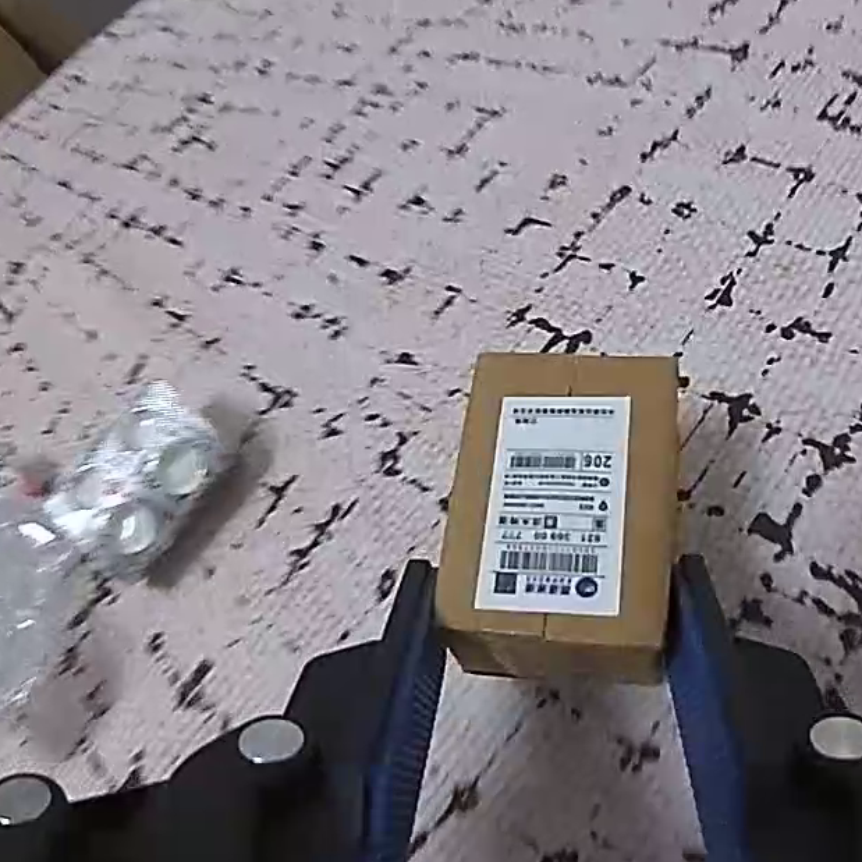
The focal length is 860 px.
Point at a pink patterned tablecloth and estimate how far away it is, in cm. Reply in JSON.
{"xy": [829, 100], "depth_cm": 21.3}
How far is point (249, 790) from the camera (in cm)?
6.8
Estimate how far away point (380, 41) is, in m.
0.32
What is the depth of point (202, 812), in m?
0.06
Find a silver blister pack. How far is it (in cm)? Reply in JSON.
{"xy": [146, 471], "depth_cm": 17.3}
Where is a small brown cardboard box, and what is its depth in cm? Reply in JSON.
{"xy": [564, 514], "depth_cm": 12.6}
